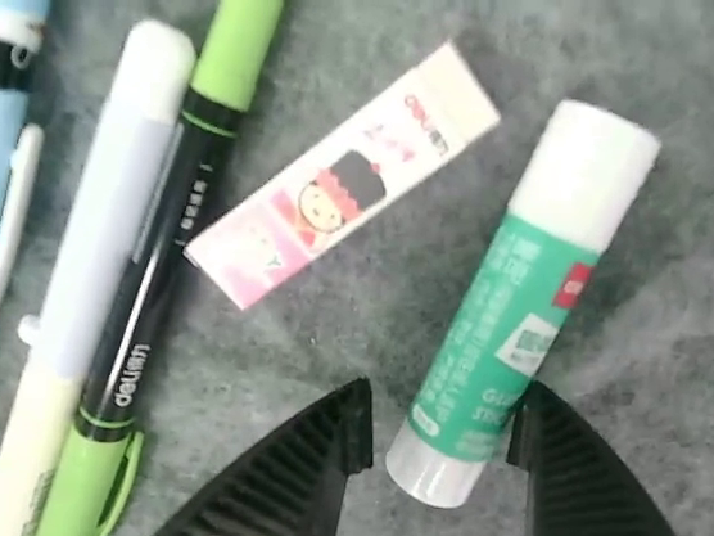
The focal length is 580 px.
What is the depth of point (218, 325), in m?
0.12
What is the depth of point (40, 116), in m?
0.11
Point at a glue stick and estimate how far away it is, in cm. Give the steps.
Position in the image: (523, 297)
Edges: (421, 501), (614, 115)
Apparent size = √((614 - 421)² + (501 - 115)²) = 432 px
Physical size ≈ 8.1 cm
Depth = focal length · physical size / apparent size = 580 · 8.1 / 432 = 10.9 cm
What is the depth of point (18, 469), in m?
0.13
